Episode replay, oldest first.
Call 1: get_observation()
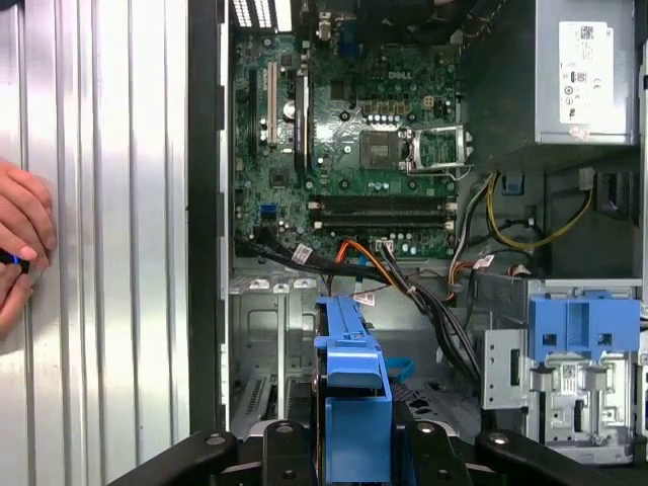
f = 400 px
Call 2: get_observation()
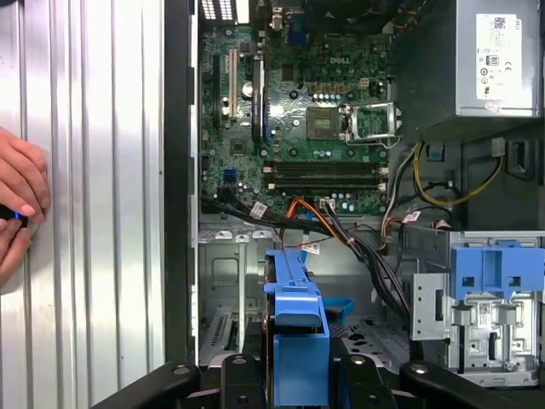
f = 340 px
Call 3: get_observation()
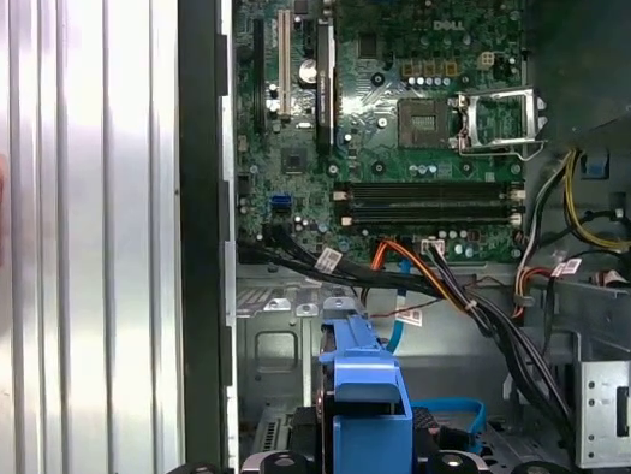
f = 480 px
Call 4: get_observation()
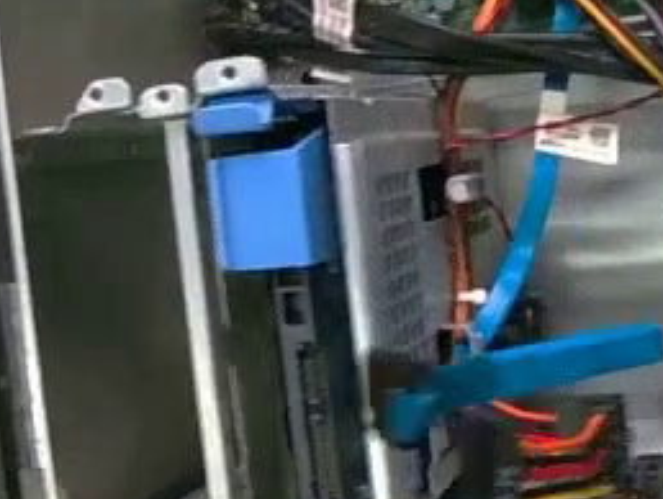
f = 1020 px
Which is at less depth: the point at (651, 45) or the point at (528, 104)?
point at (651, 45)
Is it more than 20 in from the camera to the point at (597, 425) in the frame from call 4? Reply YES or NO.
NO
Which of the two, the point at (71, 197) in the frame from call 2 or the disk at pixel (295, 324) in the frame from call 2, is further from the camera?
point at (71, 197) in the frame from call 2
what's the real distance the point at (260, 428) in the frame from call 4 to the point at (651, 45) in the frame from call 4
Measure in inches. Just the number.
5.9
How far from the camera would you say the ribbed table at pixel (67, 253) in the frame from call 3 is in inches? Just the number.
16.6
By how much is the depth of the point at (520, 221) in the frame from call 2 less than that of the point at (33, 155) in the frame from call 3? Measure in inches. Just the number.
3.2
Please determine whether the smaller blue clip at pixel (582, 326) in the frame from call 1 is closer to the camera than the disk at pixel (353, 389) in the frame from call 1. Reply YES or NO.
NO
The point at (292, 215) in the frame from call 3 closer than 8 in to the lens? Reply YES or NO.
NO
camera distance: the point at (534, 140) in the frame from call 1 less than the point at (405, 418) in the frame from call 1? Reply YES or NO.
NO
